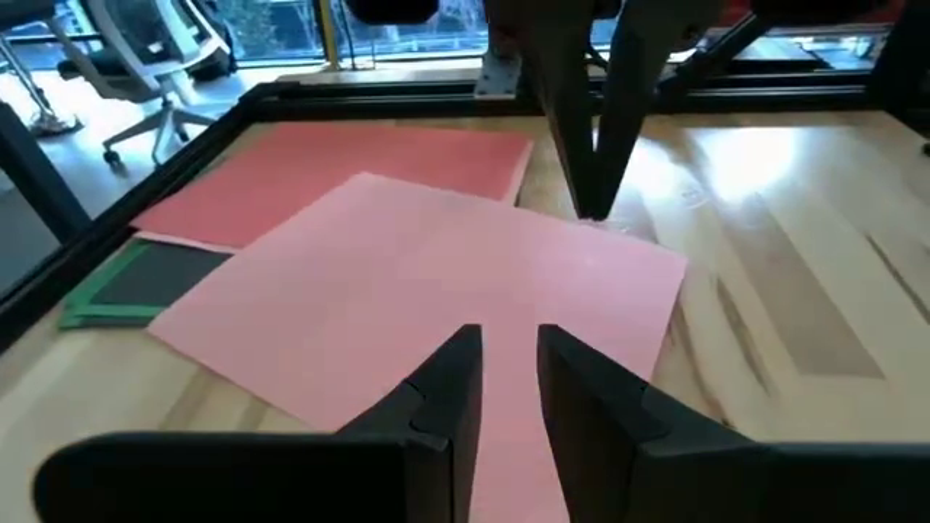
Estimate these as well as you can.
In a straight line, how far is the pink sheet located at (435, 278) from the fingertips? Use mm. Digits only.
235
